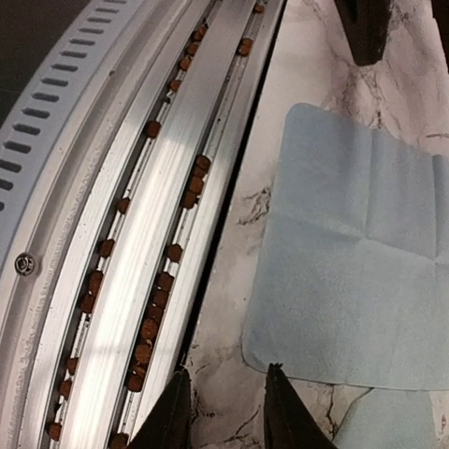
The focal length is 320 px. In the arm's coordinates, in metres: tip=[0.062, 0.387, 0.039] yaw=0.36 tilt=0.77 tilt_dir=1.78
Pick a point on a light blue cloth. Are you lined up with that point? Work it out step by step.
Light blue cloth: at (364, 298)
Spot straight below the gripper: (216, 372)
Gap right in the picture: about 0.069 m
Gap up in the picture: about 0.027 m
Picture right, in the arm's axes = (cos(yaw), sin(yaw)) = (cos(0.36), sin(0.36)) = (0.936, 0.352)
Picture up, in the arm's axes = (-sin(yaw), cos(yaw)) = (-0.352, 0.936)
Move = gap right * picture right + gap up * picture up = 0.069 * (0.936, 0.352) + 0.027 * (-0.352, 0.936) = (0.055, 0.050) m
Goal = tip + move = (0.062, 0.387) + (0.055, 0.050) = (0.117, 0.437) m
Distance to move = sqrt(0.055^2 + 0.050^2) = 0.074 m
Lined up (within 0.02 m)? 0.074 >= 0.02, so no
